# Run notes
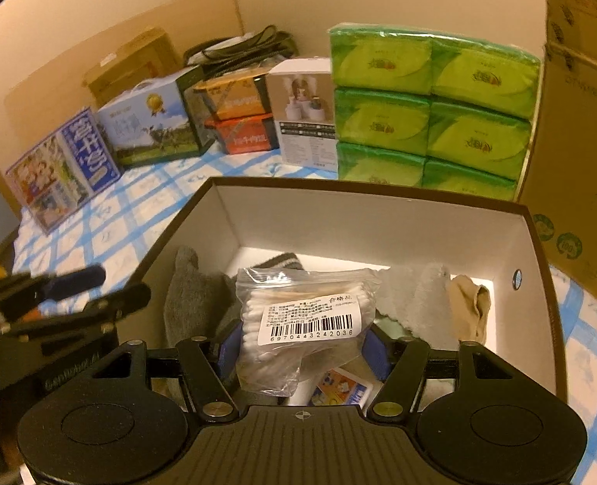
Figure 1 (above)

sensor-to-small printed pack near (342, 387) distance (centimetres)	22.3
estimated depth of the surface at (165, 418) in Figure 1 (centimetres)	5.3
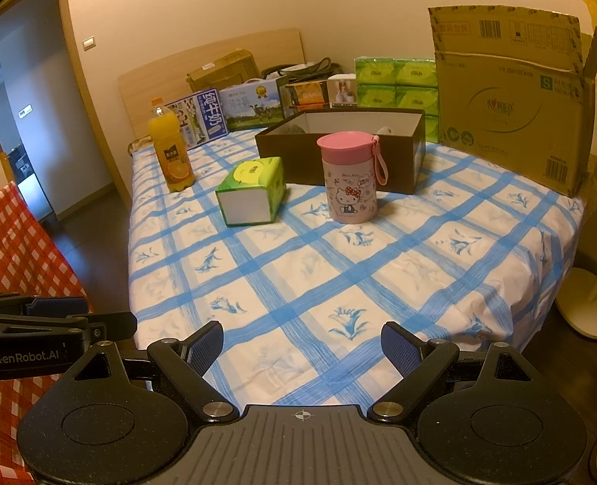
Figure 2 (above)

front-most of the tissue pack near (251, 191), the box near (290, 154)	tissue pack
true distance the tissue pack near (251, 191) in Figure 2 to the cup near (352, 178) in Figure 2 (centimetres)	17.2
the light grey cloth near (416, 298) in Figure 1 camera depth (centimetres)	21.9
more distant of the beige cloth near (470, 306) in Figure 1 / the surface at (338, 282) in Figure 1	beige cloth near (470, 306) in Figure 1
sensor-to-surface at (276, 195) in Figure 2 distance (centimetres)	54.0
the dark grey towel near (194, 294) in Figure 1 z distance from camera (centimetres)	24.4
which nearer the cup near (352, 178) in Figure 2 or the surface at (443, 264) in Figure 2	surface at (443, 264) in Figure 2
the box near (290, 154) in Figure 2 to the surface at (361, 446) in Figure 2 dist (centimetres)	59.6
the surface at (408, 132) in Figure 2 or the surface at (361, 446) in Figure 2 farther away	surface at (408, 132) in Figure 2
